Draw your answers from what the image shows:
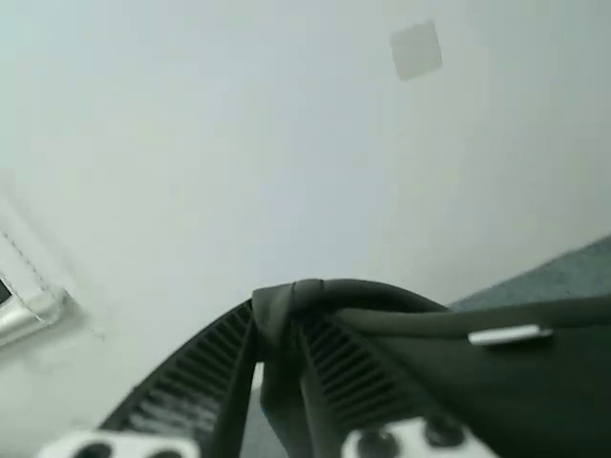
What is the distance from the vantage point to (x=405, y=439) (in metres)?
0.073

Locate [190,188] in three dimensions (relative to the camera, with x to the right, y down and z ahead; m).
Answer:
(-0.148, -0.054, 0.561)

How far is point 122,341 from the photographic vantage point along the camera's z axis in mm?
617

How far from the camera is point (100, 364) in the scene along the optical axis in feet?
2.050

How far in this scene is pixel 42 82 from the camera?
0.500 m

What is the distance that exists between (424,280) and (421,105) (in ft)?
0.819

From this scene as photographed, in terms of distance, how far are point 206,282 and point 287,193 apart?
17.0cm

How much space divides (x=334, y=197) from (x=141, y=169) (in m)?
0.252

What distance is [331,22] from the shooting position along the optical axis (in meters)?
0.525

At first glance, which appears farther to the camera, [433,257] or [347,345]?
[433,257]

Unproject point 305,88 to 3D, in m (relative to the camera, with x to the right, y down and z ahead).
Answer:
(0.002, -0.178, 0.542)

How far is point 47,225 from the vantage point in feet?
1.803

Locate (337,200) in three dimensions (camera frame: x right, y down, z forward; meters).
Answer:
(0.046, -0.040, 0.590)

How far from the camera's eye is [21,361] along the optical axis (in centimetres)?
60.8

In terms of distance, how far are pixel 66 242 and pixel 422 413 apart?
0.582m

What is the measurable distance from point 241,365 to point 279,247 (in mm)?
499

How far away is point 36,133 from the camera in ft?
1.689

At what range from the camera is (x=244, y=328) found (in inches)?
4.55

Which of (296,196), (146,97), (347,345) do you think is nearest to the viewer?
(347,345)

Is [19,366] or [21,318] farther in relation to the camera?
[19,366]

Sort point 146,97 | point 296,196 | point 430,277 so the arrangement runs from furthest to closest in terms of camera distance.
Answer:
point 430,277, point 296,196, point 146,97

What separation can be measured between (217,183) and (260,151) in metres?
0.071
